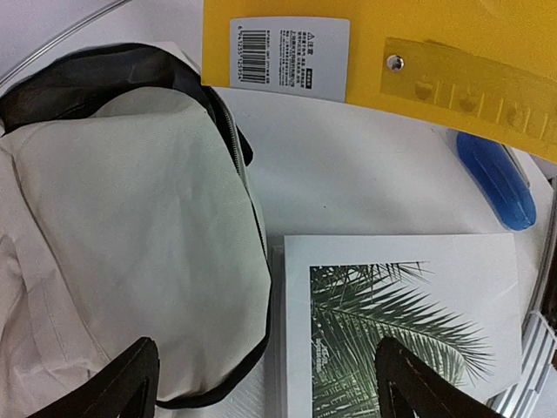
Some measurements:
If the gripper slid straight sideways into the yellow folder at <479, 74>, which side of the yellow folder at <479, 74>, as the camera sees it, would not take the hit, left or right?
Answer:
right
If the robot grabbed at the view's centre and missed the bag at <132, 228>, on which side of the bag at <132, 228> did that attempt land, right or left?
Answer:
right
